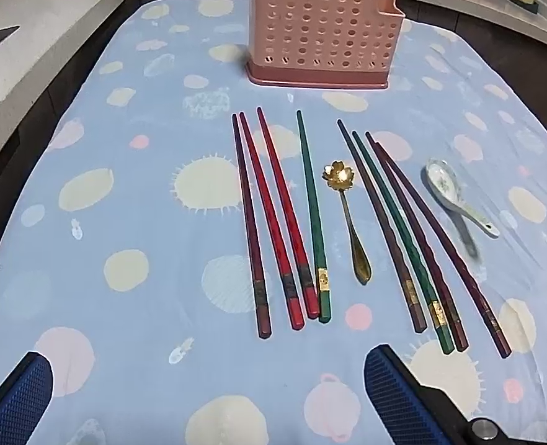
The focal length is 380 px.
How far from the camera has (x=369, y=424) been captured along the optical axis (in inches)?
7.98

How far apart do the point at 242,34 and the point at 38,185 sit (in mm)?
382

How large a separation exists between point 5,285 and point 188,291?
0.468ft

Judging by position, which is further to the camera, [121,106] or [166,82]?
[166,82]

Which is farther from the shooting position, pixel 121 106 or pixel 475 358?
pixel 121 106

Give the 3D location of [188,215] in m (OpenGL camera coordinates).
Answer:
(-0.066, 0.006, -0.292)

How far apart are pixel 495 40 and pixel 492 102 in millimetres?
565

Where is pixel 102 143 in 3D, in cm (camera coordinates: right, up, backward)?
(-16.3, 7.9, -33.6)

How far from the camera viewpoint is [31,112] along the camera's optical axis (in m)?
0.360

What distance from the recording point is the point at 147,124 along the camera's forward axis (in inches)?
14.16

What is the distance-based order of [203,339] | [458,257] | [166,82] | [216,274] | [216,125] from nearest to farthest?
[203,339], [216,274], [458,257], [216,125], [166,82]

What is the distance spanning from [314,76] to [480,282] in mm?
298

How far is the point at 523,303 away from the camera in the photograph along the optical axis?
27.2cm

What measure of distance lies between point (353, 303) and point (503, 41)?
3.387 feet

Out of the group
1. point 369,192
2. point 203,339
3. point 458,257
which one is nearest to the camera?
point 203,339

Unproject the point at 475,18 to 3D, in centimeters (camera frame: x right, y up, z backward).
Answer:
(56.9, 53.9, -81.4)

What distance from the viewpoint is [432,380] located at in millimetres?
225

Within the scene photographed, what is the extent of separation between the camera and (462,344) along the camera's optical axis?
24.0 centimetres

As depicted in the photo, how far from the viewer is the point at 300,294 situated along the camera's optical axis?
0.259 metres

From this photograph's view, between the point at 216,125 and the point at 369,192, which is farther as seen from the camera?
the point at 216,125

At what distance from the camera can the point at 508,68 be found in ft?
3.019

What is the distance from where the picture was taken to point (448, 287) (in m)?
0.274

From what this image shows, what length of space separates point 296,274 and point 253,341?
6.0cm
